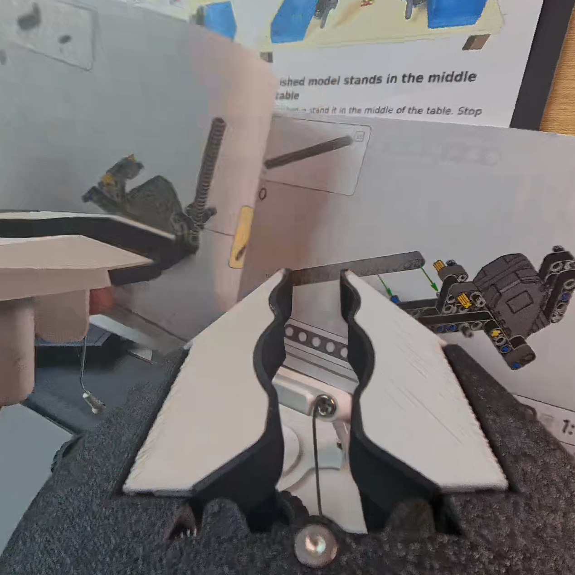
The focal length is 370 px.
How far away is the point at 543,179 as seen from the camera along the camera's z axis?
135 mm

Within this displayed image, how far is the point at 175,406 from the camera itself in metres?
0.079

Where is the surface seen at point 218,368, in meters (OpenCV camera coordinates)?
(-0.016, 0.020, 0.089)

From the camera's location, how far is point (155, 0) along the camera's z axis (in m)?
0.255

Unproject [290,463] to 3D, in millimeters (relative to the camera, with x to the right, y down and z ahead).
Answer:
(5, 155, 312)

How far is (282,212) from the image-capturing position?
0.195 m

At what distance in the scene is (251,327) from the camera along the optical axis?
10.2 cm

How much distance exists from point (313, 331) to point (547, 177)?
0.385 ft

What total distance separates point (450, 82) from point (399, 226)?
0.063 m

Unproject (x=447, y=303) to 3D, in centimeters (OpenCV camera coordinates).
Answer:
(6.9, 0.7, 15.0)

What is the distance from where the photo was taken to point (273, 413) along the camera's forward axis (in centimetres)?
7.5

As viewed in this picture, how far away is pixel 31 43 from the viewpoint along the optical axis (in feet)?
0.455

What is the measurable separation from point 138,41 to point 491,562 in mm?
154

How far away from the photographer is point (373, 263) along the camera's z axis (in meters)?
0.168

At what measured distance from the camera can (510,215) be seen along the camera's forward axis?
140 millimetres
